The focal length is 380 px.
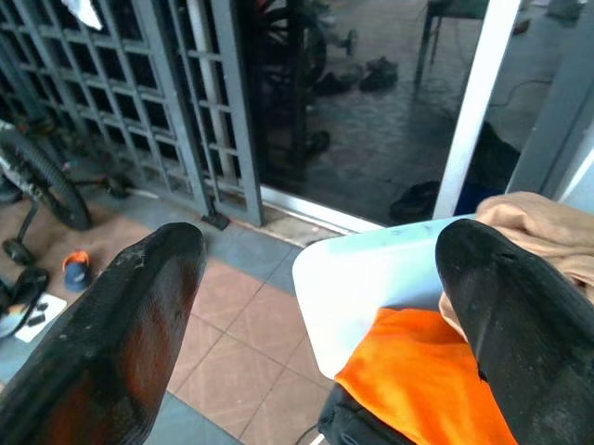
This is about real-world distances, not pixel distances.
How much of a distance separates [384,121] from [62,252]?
1.101 meters

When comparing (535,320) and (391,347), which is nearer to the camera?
(535,320)

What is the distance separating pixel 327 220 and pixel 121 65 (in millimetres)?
780

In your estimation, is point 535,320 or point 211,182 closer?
point 535,320

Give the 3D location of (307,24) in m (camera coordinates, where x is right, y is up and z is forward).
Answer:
(0.018, 0.474, 0.912)

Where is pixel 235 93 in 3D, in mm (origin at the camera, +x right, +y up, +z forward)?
(-165, 324, 960)

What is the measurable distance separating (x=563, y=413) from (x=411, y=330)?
0.778 ft

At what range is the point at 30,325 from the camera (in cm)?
105.1

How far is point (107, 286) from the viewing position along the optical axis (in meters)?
0.067

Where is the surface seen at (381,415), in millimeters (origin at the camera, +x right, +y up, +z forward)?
(52, -125, 240)

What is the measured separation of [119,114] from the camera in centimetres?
124.1

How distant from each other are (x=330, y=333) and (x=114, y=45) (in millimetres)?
1065

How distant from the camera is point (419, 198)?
1064 millimetres

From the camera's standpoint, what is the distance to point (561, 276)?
0.228 ft

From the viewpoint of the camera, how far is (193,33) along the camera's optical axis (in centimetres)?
95.7

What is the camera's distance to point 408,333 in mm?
282

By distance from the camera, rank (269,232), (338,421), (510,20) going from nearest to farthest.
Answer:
(338,421), (510,20), (269,232)

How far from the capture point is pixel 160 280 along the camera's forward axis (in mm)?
73

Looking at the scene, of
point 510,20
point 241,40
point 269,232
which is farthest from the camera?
point 269,232

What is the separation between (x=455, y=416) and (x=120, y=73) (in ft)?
4.154

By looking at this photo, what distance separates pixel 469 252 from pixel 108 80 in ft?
4.355

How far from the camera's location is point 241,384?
2.997 feet

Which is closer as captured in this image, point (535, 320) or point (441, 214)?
point (535, 320)
